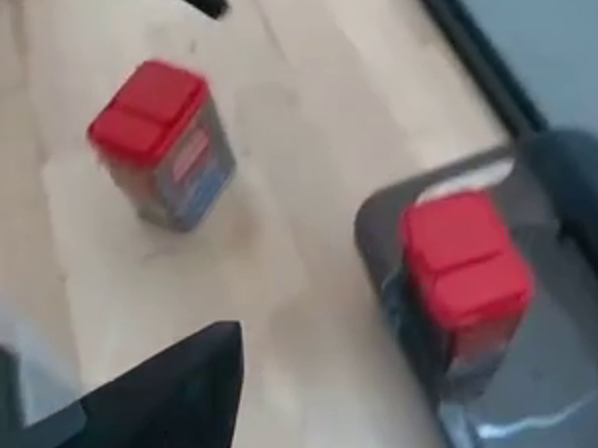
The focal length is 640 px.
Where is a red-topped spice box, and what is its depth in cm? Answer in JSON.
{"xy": [154, 134], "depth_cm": 33.8}
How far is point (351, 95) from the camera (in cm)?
45.1
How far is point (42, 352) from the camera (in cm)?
36.8
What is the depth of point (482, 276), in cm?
28.6
